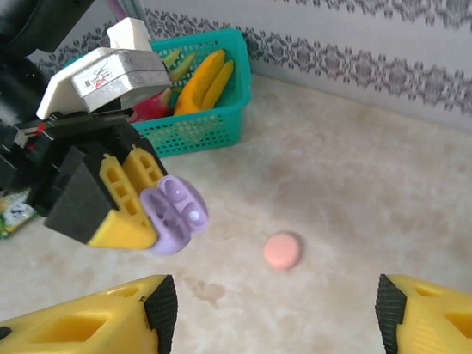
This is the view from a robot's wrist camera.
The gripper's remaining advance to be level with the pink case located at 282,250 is 27 centimeters.
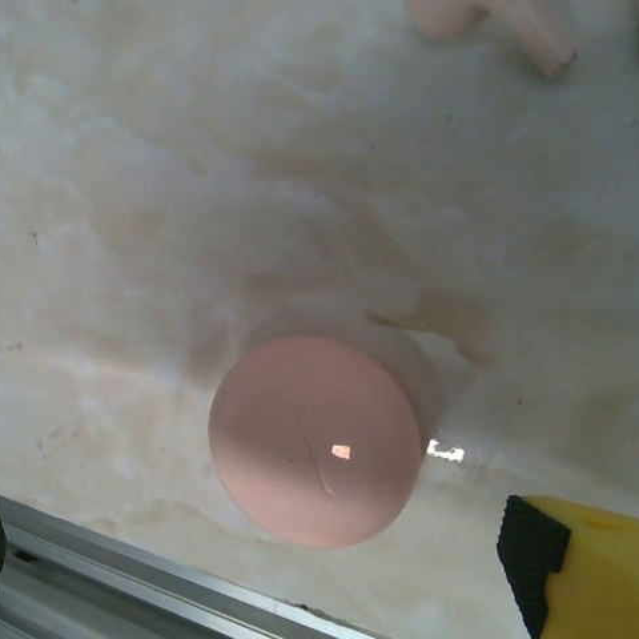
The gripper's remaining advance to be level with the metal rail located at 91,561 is 6 centimeters.
